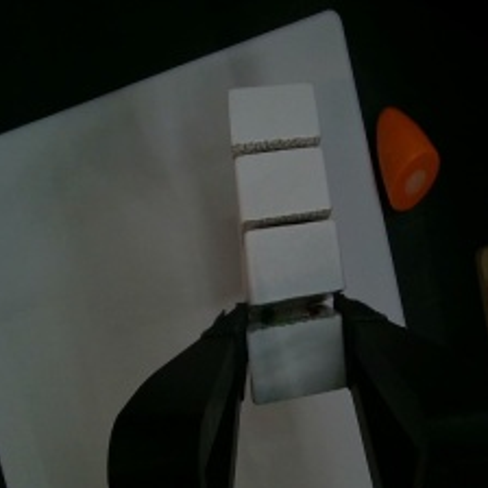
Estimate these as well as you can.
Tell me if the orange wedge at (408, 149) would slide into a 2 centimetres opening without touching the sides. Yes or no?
no
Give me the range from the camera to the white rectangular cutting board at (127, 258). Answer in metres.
The depth is 0.184 metres.
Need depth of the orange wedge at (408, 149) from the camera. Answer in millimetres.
Roughly 181 millimetres from the viewpoint.
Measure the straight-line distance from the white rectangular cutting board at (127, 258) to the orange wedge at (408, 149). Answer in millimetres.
My estimate is 157 millimetres.
